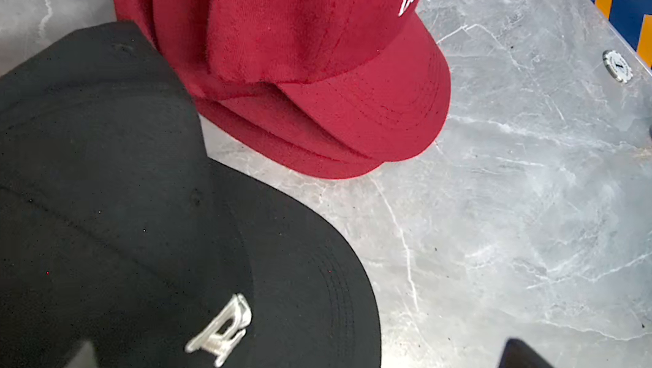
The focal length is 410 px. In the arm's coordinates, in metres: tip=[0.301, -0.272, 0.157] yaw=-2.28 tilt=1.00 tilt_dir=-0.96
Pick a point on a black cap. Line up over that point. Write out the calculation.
Black cap: pixel (78, 245)
Spot straight below the gripper: (224, 361)
Gap right in the image ≈ -0.057 m
Gap up in the image ≈ 0.029 m
Image right, in the arm's axes = (cos(yaw), sin(yaw)) = (cos(-2.28), sin(-2.28)) = (-0.651, -0.759)
Image up, in the arm's axes = (-sin(yaw), cos(yaw)) = (0.759, -0.651)
Move = gap right * image right + gap up * image up = -0.057 * (-0.651, -0.759) + 0.029 * (0.759, -0.651) = (0.059, 0.024) m
Target = tip + move = (0.301, -0.272) + (0.059, 0.024) = (0.360, -0.248) m
Distance to move = sqrt(0.059^2 + 0.024^2) = 0.064 m
Lined up already (within 0.02 m)? 0.064 >= 0.02, so no
